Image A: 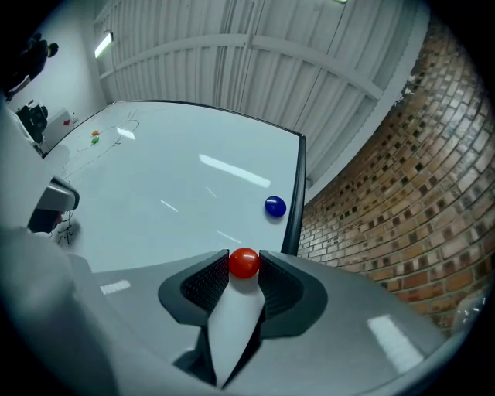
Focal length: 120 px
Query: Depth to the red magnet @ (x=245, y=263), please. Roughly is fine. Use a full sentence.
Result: The red magnet @ (x=245, y=263) has a depth from the camera of 104 mm.
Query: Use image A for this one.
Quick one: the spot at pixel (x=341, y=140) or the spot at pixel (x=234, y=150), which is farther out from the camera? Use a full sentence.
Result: Of the spot at pixel (x=234, y=150) and the spot at pixel (x=341, y=140), the one farther from the camera is the spot at pixel (x=341, y=140).
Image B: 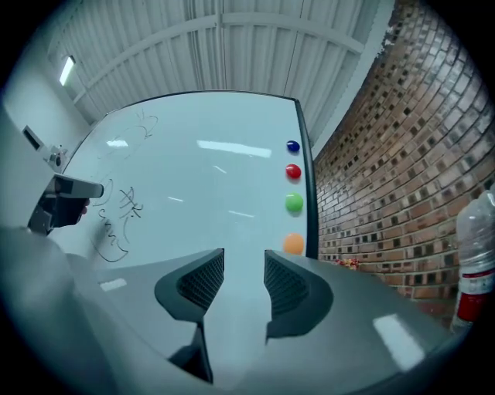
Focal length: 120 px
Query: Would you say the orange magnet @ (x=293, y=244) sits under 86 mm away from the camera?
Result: no
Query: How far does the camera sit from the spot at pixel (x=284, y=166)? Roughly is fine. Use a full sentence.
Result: Measured from the camera, the spot at pixel (x=284, y=166) is 198 mm away.
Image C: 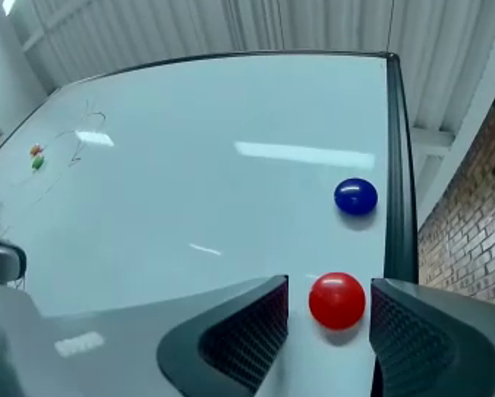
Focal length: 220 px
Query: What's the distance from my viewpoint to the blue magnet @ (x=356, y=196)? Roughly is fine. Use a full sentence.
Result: The blue magnet @ (x=356, y=196) has a depth from the camera of 128 mm.
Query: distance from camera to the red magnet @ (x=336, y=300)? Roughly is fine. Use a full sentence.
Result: Relative to the camera, the red magnet @ (x=336, y=300) sits at a depth of 97 mm.
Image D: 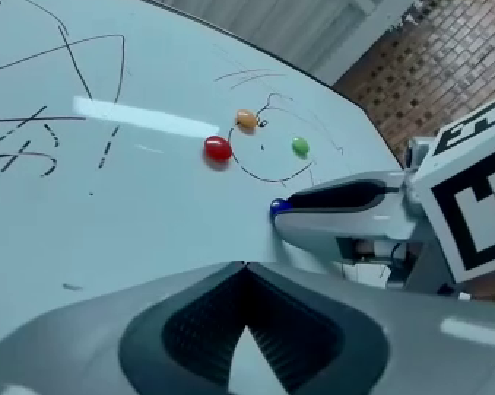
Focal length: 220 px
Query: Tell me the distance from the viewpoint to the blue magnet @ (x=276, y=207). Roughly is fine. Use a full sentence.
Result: In camera coordinates, the blue magnet @ (x=276, y=207) has a depth of 210 mm.
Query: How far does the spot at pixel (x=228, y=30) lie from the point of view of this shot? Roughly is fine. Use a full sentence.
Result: The z-distance from the camera to the spot at pixel (x=228, y=30) is 1357 mm.
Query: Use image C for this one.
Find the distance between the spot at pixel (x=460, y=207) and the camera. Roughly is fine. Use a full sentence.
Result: The spot at pixel (x=460, y=207) lies at roughly 912 mm from the camera.
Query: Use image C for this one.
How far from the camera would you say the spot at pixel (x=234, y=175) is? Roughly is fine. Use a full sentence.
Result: The camera is separated from the spot at pixel (x=234, y=175) by 189 mm.
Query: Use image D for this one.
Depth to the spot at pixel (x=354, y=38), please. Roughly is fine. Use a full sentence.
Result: Seen from the camera, the spot at pixel (x=354, y=38) lies at a depth of 1349 mm.
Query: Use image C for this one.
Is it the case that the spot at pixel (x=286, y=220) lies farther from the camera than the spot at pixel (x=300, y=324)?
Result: yes
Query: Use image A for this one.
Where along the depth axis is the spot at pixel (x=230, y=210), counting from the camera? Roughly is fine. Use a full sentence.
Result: Relative to the camera, the spot at pixel (x=230, y=210) sits at a depth of 142 mm.
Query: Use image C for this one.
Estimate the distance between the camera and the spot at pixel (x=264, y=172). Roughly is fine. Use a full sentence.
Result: As far as I can tell, the spot at pixel (x=264, y=172) is 180 mm from the camera.
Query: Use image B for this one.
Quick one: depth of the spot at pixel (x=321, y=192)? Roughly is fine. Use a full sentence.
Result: The photo places the spot at pixel (x=321, y=192) at a depth of 1154 mm.
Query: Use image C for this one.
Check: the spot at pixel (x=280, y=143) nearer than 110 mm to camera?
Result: no
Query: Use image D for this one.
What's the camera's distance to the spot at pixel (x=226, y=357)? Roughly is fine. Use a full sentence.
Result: The spot at pixel (x=226, y=357) is at a depth of 101 mm.
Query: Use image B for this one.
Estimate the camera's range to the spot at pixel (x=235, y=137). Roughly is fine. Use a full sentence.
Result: The depth at the spot at pixel (x=235, y=137) is 226 mm.
